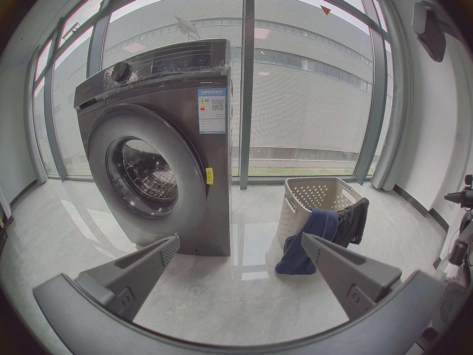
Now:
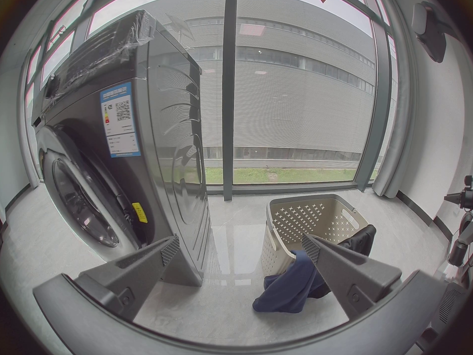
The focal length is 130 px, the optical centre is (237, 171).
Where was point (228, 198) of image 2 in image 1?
[244, 187]
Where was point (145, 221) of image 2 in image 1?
[211, 183]
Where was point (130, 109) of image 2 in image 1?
[224, 104]
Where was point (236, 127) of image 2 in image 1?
[251, 125]
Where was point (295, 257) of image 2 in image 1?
[311, 211]
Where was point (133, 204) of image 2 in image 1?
[206, 169]
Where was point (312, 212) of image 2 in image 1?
[318, 192]
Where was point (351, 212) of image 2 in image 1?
[349, 191]
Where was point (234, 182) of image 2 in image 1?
[249, 174]
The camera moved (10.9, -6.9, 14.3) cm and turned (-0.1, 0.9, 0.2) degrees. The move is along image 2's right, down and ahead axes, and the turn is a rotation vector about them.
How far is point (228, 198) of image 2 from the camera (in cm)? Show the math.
In image 1: (244, 187)
Lens distortion: small
Corrected for the turn = (244, 187) rotated by (0.1, -0.9, -0.2) degrees = (242, 187)
Parallax in x = 242 - 228 = 14 px
Pixels from centre = 242 - 237 = 5 px
Depth = (focal length · move right - pixels from centre · move ahead) / parallax = (130 · 10.9 - 5 · 14.3) / 14 = (1417 - 71.5) / 14 = 1345.5 / 14 = 96.1 cm
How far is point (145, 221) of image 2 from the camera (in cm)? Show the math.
In image 1: (211, 183)
Lens distortion: too large to triangulate
Estimated depth ≈ 22.6 cm
